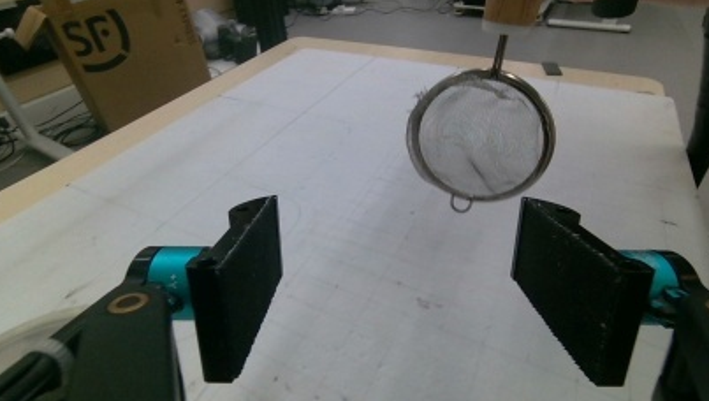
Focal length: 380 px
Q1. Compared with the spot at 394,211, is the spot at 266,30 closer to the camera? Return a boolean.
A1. False

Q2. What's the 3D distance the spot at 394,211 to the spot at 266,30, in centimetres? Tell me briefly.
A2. Close to 123 cm.

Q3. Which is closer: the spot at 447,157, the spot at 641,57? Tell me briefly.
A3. The spot at 447,157, by the look of it.

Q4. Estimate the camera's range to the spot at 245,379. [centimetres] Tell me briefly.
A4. About 20 cm.

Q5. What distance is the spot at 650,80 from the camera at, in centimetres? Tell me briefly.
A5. Around 50 cm.

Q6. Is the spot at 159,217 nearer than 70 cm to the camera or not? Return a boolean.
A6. True

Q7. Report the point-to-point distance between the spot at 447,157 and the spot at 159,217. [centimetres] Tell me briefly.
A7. approx 24 cm

